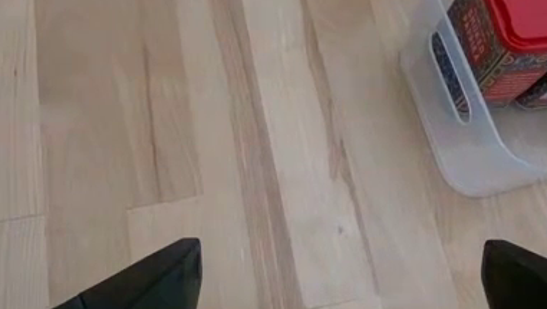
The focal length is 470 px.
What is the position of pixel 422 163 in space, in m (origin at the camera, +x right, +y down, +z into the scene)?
(0.099, 0.006, 0.303)

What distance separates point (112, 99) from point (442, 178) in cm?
22.1

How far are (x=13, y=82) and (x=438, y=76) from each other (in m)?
0.28

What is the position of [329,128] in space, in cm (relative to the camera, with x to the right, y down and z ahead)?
(3.7, -1.7, 30.8)

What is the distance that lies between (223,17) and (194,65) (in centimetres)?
4.2

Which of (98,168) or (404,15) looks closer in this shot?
(98,168)

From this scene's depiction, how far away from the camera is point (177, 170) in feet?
0.96

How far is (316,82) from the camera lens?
320 millimetres

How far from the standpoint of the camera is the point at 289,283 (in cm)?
27.3

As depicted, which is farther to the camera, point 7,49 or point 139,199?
point 7,49

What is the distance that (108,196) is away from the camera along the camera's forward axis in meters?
0.29

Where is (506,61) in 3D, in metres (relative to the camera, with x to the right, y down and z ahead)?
(0.127, -0.051, 0.248)

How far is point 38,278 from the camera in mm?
268

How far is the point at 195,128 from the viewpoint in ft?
1.00

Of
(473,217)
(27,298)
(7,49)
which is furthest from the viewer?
(7,49)

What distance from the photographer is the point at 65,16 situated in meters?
0.33

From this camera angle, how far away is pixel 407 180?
29.8 cm

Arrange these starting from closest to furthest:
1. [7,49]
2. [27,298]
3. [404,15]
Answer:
[27,298]
[7,49]
[404,15]

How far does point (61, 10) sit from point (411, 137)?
254 millimetres

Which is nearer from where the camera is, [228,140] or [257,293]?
[257,293]

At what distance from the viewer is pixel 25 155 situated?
293 millimetres

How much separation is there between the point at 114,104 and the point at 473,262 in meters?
0.25

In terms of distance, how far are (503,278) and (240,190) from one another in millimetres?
210
